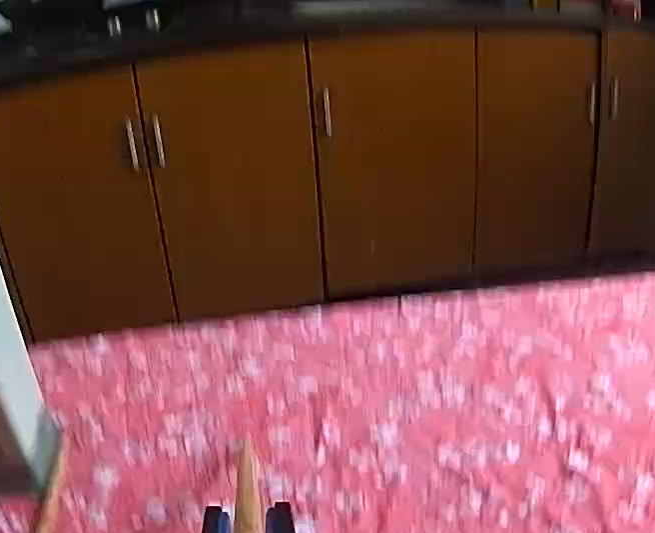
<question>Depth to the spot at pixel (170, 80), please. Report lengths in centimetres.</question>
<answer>Its depth is about 130.2 cm.</answer>
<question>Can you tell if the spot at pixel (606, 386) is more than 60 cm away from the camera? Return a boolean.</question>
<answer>false</answer>
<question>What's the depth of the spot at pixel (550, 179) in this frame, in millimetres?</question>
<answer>Estimated at 1642 mm.</answer>
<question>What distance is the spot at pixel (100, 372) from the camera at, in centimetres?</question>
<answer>Estimated at 37.6 cm.</answer>
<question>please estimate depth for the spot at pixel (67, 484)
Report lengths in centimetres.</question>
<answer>The depth is 28.5 cm.</answer>
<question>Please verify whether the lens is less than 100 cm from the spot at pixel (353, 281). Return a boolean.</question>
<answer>false</answer>
